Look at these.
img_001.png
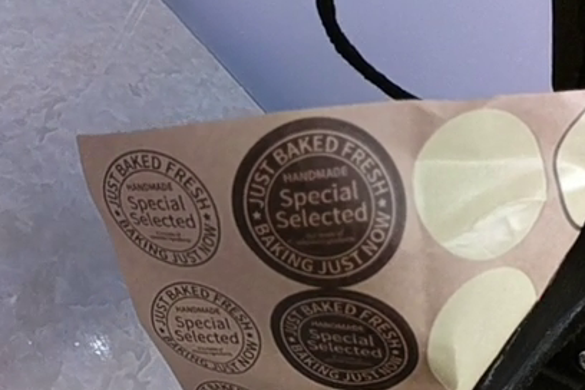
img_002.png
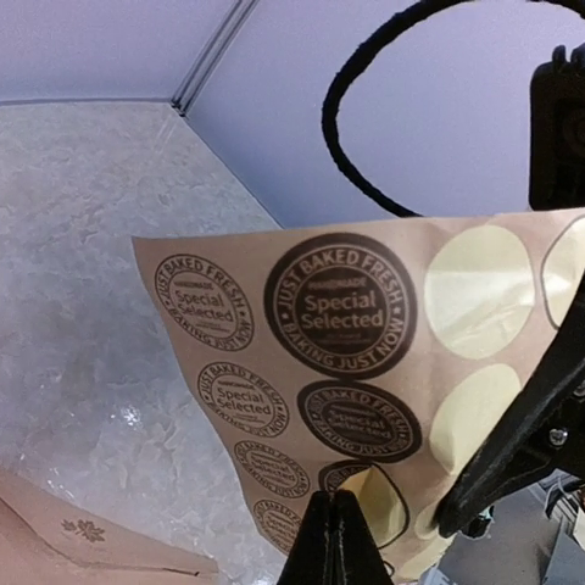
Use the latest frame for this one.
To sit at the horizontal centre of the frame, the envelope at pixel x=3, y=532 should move right.
